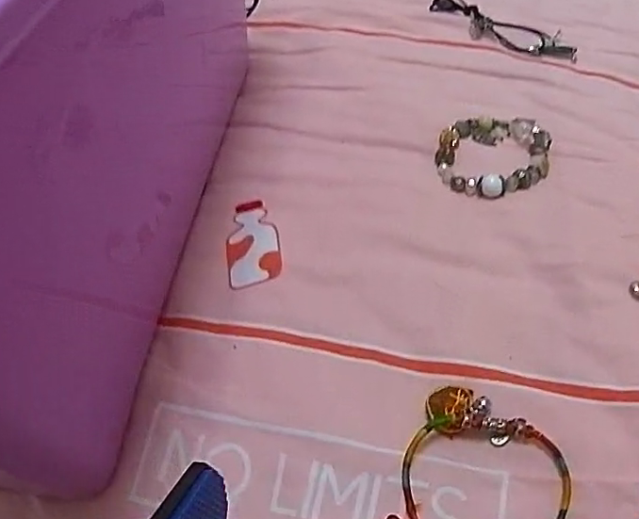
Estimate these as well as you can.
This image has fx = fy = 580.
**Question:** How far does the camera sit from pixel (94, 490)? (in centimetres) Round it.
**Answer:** 22 cm.

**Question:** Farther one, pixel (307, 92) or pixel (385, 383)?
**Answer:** Pixel (307, 92).

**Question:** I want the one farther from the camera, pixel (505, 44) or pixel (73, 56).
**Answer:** Pixel (505, 44).

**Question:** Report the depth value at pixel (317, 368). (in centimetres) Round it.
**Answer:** 25 cm.

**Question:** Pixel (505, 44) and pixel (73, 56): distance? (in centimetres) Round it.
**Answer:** 31 cm.

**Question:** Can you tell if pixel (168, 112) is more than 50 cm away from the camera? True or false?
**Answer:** False.

